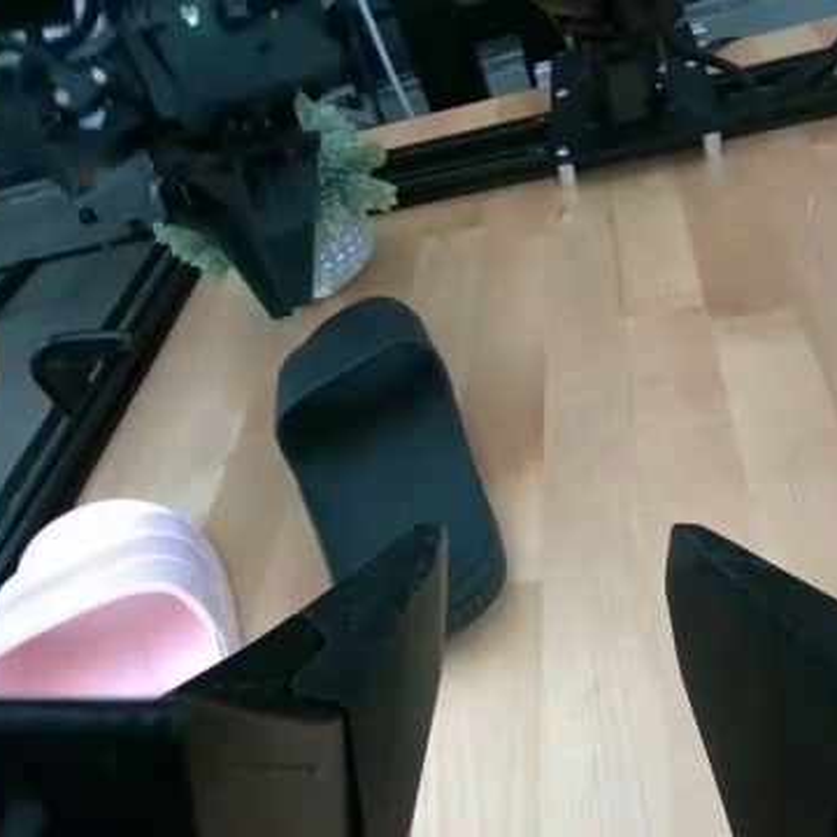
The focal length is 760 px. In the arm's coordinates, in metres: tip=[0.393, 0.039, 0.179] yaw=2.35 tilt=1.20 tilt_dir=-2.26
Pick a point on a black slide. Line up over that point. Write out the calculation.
Black slide: pixel (384, 442)
Where the gripper would land: below the picture
Error right in the picture ≈ -0.108 m
Error up in the picture ≈ 0.207 m
Picture right, in the arm's axes = (cos(yaw), sin(yaw)) = (cos(2.35), sin(2.35)) = (-0.703, 0.711)
Picture up, in the arm's axes = (-sin(yaw), cos(yaw)) = (-0.711, -0.703)
Move = error right × picture right + error up × picture up = -0.108 × (-0.703, 0.711) + 0.207 × (-0.711, -0.703) = (-0.071, -0.222) m
Goal = tip + move = (0.393, 0.039) + (-0.071, -0.222) = (0.322, -0.183) m
Length of the move = √((-0.071)² + (-0.222)²) = 0.233 m
Lined up to begin with (within 0.02 m)? 0.233 ≥ 0.02, so no
